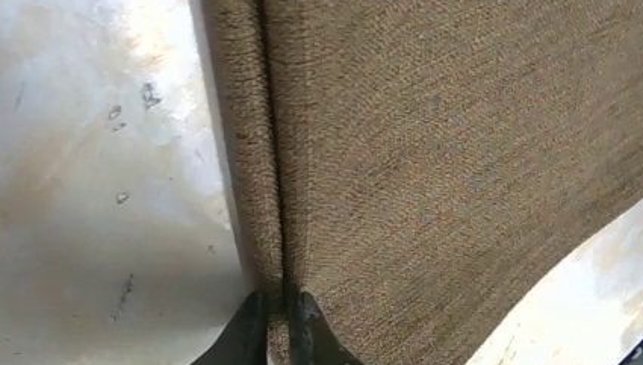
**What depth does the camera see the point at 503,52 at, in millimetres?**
The camera is 166mm from the point at 503,52.

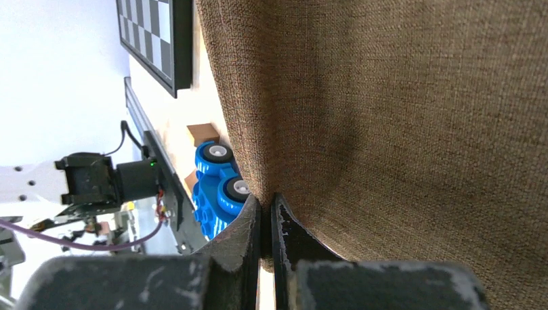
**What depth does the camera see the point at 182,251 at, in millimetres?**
The camera is 442mm from the point at 182,251.

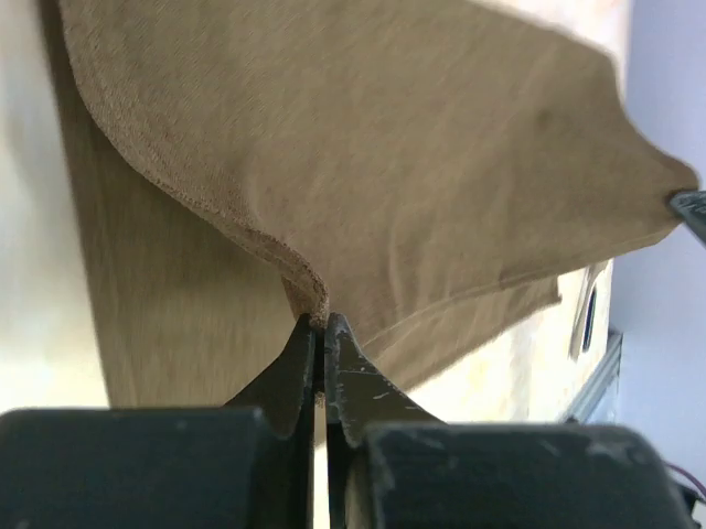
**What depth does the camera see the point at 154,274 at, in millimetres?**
The camera is 193mm from the point at 154,274.

